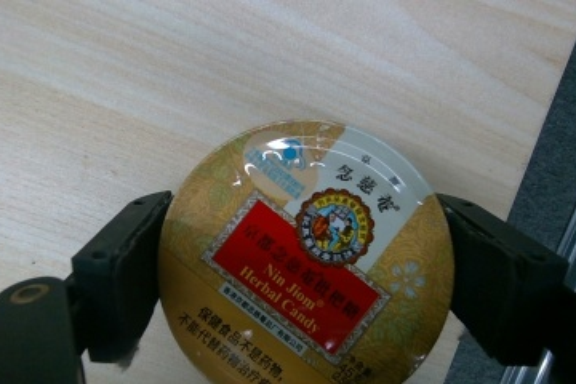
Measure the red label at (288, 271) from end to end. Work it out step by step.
Actual span ~ 3.2 cm
Edge pixels: (235, 228), (356, 325)
Span in the image = sqrt((356 - 235)**2 + (325 - 228)**2) = 155 px
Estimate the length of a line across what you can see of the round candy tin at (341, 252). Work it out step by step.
Actual span ~ 6.0 cm
Edge pixels: (160, 252), (451, 252)
Span in the image = 451 - 160 = 291 px
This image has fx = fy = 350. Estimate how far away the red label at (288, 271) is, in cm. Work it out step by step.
Depth = focal length * actual span / span in the image = 350 * 3.2 / 155 = 7.2 cm
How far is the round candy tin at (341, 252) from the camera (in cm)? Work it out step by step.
Depth = focal length * actual span / span in the image = 350 * 6.0 / 291 = 7.2 cm
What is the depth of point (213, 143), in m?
0.105
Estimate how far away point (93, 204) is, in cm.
10.5
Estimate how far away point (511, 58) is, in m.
0.105
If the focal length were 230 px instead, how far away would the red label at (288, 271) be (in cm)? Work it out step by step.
Depth = focal length * actual span / span in the image = 230 * 3.2 / 155 = 4.7 cm
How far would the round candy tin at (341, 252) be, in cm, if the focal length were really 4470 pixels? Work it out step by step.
Depth = focal length * actual span / span in the image = 4470 * 6.0 / 291 = 92.2 cm
